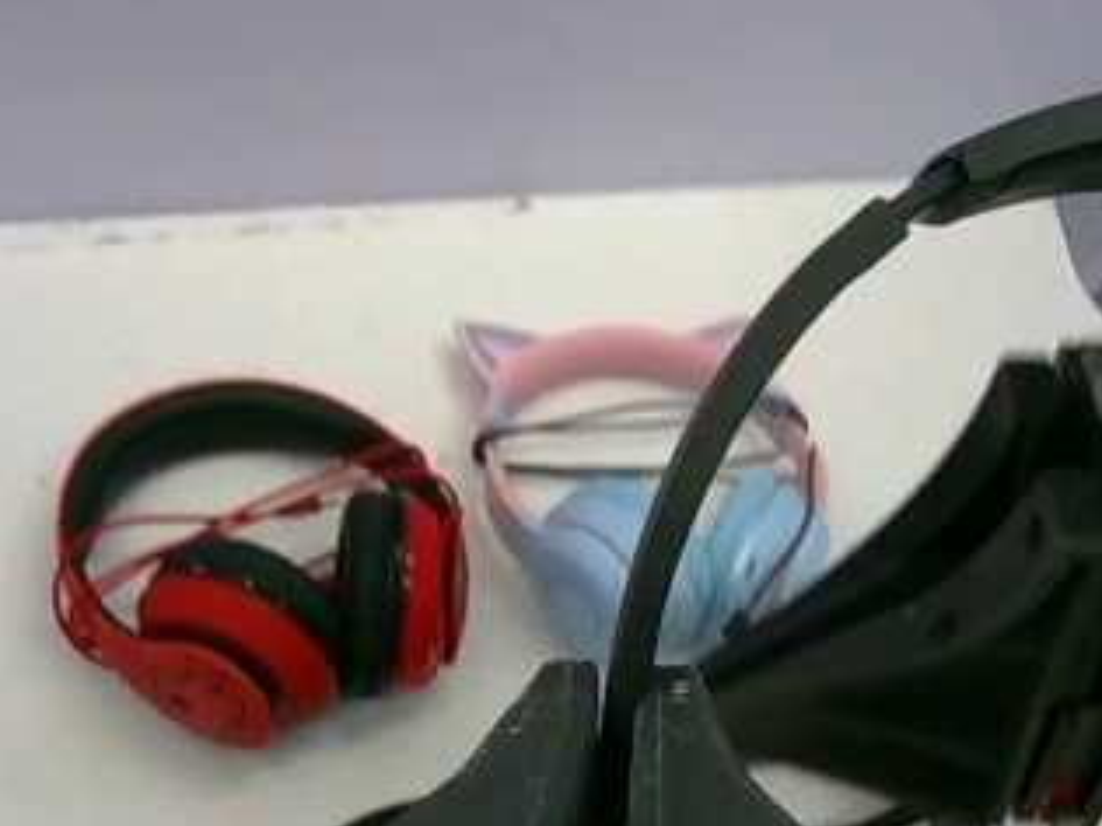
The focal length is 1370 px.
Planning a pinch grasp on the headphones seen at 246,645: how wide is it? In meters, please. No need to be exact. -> 0.16 m
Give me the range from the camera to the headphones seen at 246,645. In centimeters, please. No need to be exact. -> 52 cm
